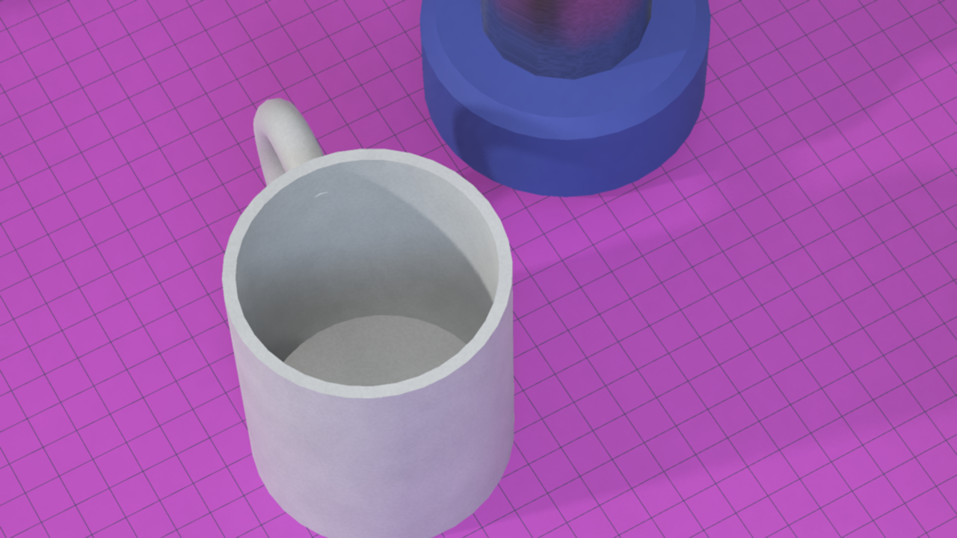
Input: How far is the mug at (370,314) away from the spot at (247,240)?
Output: Around 75 mm
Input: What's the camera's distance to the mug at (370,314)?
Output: Around 740 mm
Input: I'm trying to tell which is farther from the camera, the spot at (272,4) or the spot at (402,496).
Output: The spot at (272,4)
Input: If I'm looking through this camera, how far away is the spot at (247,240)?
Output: Around 672 mm
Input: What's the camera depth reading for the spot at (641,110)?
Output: Around 737 mm
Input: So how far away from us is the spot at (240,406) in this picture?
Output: Around 733 mm
